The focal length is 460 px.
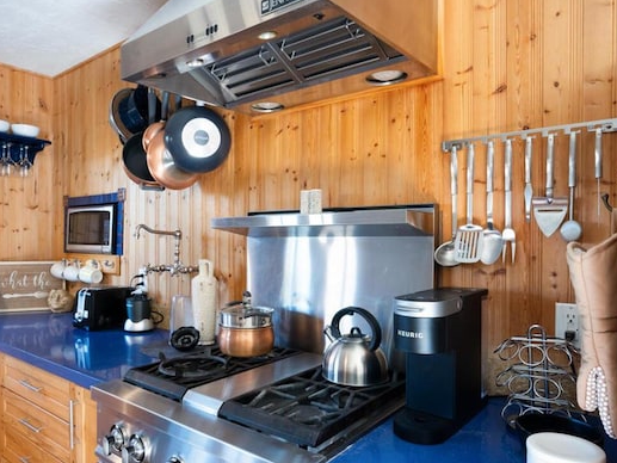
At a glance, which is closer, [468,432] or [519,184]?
[468,432]

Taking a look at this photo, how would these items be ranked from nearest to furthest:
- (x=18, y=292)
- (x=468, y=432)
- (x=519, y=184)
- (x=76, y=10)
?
(x=468, y=432) < (x=519, y=184) < (x=76, y=10) < (x=18, y=292)

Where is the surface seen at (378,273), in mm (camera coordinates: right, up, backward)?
(233, -142, -1560)

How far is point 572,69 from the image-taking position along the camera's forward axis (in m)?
1.25

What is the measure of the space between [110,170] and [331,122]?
5.02 ft

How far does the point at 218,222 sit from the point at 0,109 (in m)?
2.12

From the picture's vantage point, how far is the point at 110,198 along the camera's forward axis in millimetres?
2603

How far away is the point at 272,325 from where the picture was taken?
5.56 feet

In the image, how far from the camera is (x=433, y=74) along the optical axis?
4.68ft

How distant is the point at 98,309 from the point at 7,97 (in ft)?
5.40

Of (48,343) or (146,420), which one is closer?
(146,420)

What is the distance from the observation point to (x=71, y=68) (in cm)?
286

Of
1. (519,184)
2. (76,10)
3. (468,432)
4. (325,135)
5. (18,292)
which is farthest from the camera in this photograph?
(18,292)

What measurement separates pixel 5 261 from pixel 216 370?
207 centimetres

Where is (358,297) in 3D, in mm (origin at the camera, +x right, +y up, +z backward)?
(171, -229, -1605)

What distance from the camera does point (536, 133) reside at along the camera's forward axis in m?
1.28

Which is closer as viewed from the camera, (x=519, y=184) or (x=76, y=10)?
(x=519, y=184)

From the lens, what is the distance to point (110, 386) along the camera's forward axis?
4.52 ft

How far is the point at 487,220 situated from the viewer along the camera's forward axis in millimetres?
1356

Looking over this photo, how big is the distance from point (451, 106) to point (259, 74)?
2.04 feet

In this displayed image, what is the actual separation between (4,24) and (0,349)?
161 cm

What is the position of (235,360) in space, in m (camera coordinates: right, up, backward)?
(-0.25, -0.44, -1.55)

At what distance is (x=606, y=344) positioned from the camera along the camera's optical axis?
757 millimetres
